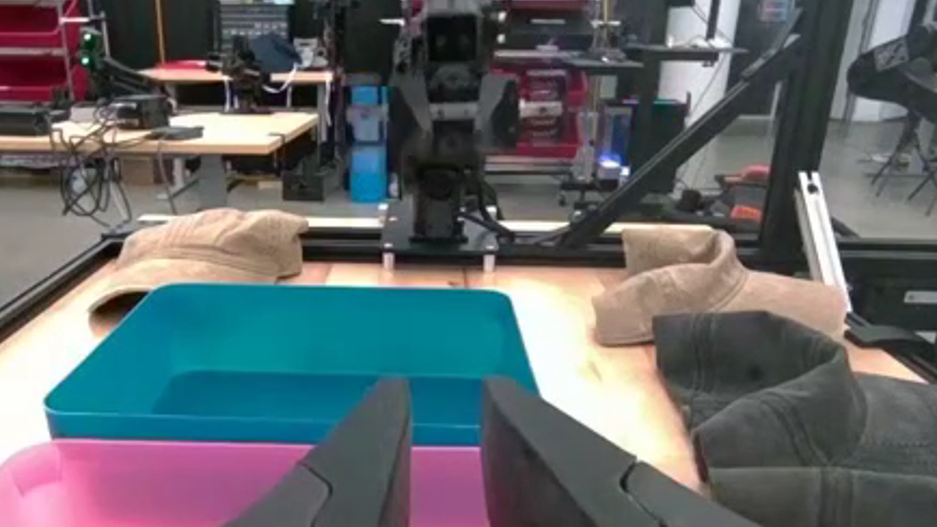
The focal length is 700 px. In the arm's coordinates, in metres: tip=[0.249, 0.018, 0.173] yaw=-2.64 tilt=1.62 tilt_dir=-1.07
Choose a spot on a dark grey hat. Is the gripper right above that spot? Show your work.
Dark grey hat: pixel (821, 504)
Where the gripper would land: below the image
Error right in the image ≈ 0.193 m
Error up in the image ≈ 0.176 m
Image right, in the arm's axes = (cos(yaw), sin(yaw)) = (cos(-2.64), sin(-2.64)) = (-0.877, -0.481)
Image up, in the arm's axes = (-sin(yaw), cos(yaw)) = (0.481, -0.877)
Move = error right × image right + error up × image up = 0.193 × (-0.877, -0.481) + 0.176 × (0.481, -0.877) = (-0.085, -0.247) m
Target = tip + move = (0.249, 0.018) + (-0.085, -0.247) = (0.164, -0.229) m
Distance to move = √((-0.085)² + (-0.247)²) = 0.261 m
Lined up (within 0.02 m)? 0.261 ≥ 0.02, so no
